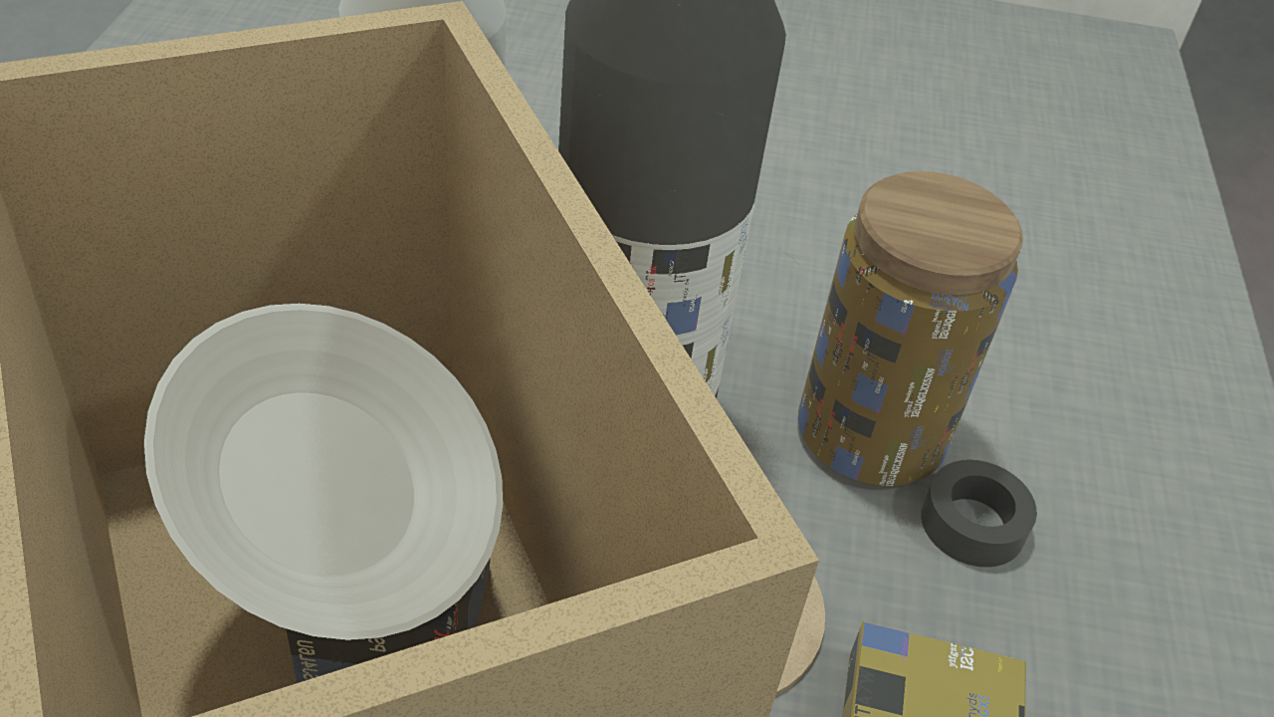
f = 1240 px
the camera and the jar at (908, 325) more than 38 inches apart? Write 1 for yes and 0 for no.
Answer: 0
How much is the distance from the plate at (323, 471) to the jar at (908, 325)? Measure in inches. Tell me briefly.
Answer: Roughly 10.2 inches.
Distance, the point at (166, 255) to the point at (298, 715)? Measure in inches. Tell me briefly.
Answer: roughly 11.8 inches
